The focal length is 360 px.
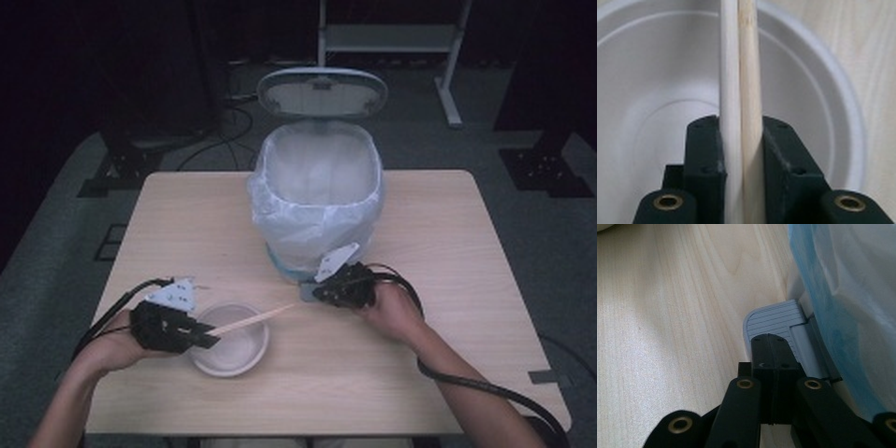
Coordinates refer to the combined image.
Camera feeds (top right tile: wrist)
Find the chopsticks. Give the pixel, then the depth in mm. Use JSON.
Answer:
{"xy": [740, 48], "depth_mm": 113}

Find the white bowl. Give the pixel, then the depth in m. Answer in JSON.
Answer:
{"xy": [602, 128], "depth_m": 0.158}

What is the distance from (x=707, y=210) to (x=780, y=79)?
104 mm

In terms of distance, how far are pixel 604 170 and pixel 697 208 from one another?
9.6 cm

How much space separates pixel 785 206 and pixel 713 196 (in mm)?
16

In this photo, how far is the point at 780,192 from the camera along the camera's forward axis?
79mm

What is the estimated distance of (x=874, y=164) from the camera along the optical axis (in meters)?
0.194

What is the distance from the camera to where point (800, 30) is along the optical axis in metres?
0.162

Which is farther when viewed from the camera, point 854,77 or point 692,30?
point 854,77

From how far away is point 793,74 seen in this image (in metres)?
0.166

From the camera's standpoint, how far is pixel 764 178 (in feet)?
0.307

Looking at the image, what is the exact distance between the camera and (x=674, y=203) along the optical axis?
72 mm

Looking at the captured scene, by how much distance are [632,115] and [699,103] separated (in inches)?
1.41

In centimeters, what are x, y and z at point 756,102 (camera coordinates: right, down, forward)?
(0.3, -0.3, 10.4)

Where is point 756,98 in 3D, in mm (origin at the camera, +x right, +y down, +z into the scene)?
(3, -4, 105)

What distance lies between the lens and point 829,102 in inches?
6.10

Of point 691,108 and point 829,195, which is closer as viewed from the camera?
point 829,195

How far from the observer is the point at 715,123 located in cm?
11.0

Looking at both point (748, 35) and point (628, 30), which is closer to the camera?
point (748, 35)
